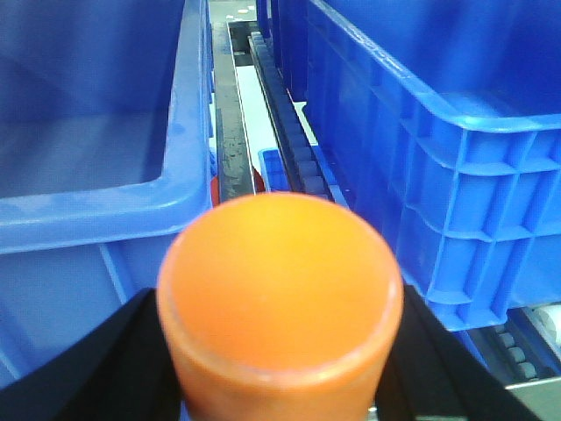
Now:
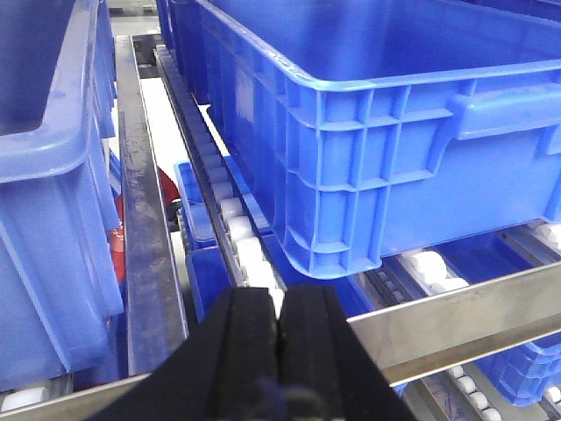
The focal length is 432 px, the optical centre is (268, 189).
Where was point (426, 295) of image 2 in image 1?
[555, 357]
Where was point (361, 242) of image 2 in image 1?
[486, 293]
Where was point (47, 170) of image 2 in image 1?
[171, 227]
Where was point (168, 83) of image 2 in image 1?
[263, 76]
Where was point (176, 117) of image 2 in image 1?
[270, 113]
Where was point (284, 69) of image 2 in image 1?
[418, 95]
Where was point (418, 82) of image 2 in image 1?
out of view
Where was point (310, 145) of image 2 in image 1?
[440, 183]
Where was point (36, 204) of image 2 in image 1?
[151, 256]
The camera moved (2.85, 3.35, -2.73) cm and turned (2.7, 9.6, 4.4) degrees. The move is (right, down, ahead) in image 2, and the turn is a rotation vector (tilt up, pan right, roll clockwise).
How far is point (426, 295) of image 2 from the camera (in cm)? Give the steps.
Match in image 1: (555, 357)
Lens distortion: small
Without the rotation = (555, 357) rotated by (-2.7, -9.6, -4.4) degrees = (476, 346)
Parallax in y = 346 - 295 = 51 px
Pixels from centre = 346 - 189 = 157 px
Depth = (focal length * move down - pixels from centre * move ahead) / parallax = (432 * 3.35 - 157 * (-2.73)) / 51 = (1447.2 - (-428.61)) / 51 = 1875.81 / 51 = 36.8 cm
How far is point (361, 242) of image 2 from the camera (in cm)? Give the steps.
Match in image 1: (486, 293)
Lens distortion: small
Without the rotation = (486, 293) rotated by (-2.7, -9.6, -4.4) degrees = (411, 294)
Parallax in y = 294 - 242 = 52 px
Pixels from centre = 294 - 189 = 105 px
Depth = (focal length * move down - pixels from centre * move ahead) / parallax = (432 * 3.35 - 105 * (-2.73)) / 52 = (1447.2 - (-286.65)) / 52 = 1733.85 / 52 = 33.3 cm
